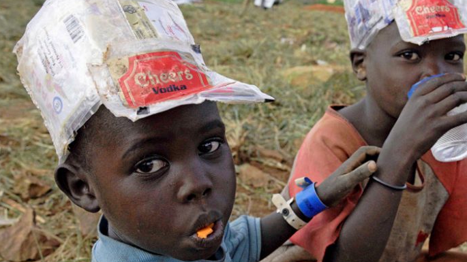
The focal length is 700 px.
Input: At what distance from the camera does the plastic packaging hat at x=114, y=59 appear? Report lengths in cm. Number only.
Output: 61.0
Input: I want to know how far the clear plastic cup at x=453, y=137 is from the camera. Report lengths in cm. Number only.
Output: 90.4
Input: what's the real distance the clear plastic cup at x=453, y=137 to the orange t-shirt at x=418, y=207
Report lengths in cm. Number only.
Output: 10.6
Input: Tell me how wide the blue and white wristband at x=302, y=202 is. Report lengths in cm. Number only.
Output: 5.0
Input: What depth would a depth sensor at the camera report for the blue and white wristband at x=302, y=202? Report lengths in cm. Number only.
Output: 82.0
